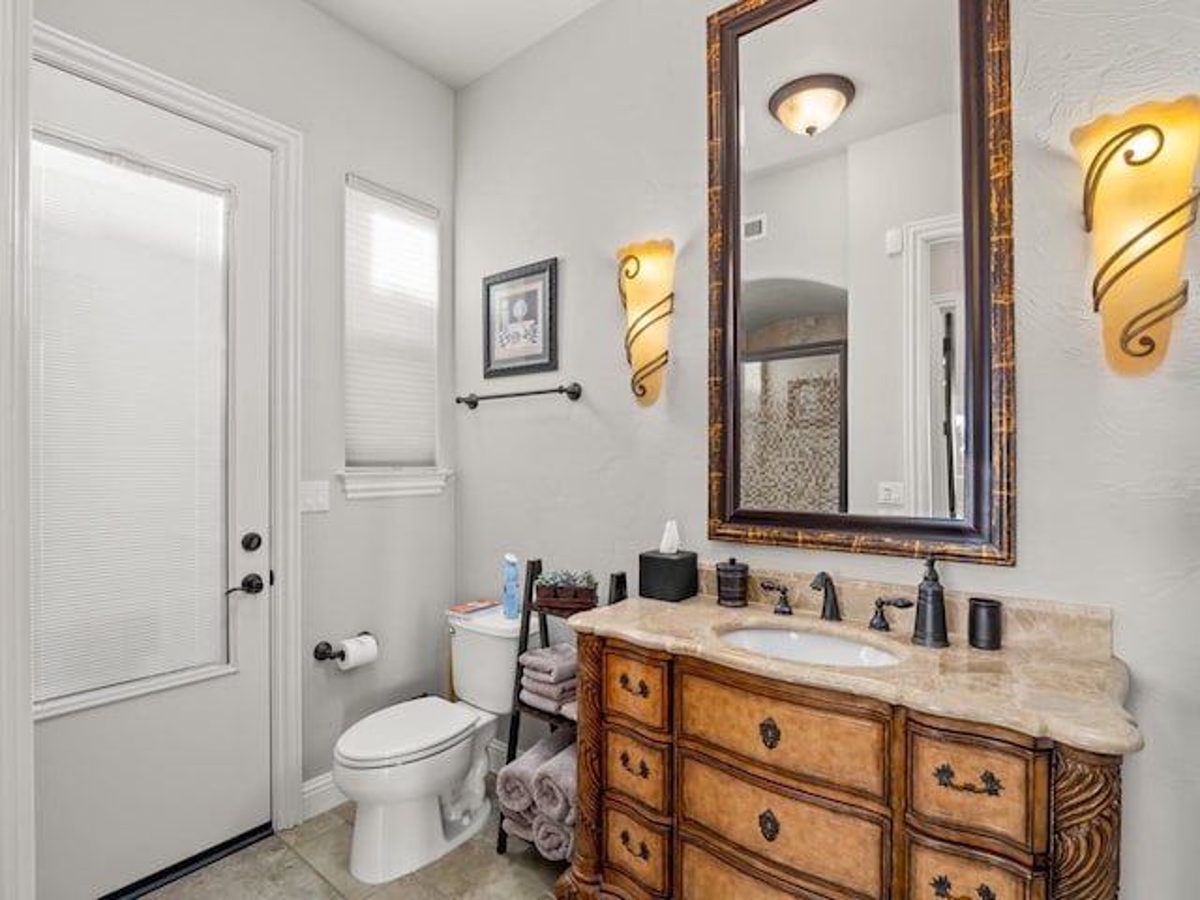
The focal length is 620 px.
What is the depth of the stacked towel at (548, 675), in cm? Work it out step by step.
Edges: (564, 643), (564, 715)
Actual size ≈ 23.7 cm
Size in the image = 715 − 643 = 72 px
Distance from the camera = focal length × actual size / size in the image = 620 × 23.7 / 72 = 204.1 cm
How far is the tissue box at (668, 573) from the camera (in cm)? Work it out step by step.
Edges: (638, 576), (698, 576)
Actual size ≈ 17.9 cm
Size in the image = 698 − 638 = 60 px
Distance from the camera = focal length × actual size / size in the image = 620 × 17.9 / 60 = 185.0 cm
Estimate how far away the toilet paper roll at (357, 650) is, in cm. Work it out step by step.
Edges: (336, 662), (378, 650)
Actual size ≈ 16.7 cm
Size in the image = √((378 − 336)² + (662 − 650)²) = 44 px
Distance from the camera = focal length × actual size / size in the image = 620 × 16.7 / 44 = 235.3 cm
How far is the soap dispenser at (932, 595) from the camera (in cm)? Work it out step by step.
Edges: (930, 554), (930, 648)
Actual size ≈ 21.1 cm
Size in the image = 648 − 554 = 94 px
Distance from the camera = focal length × actual size / size in the image = 620 × 21.1 / 94 = 139.2 cm
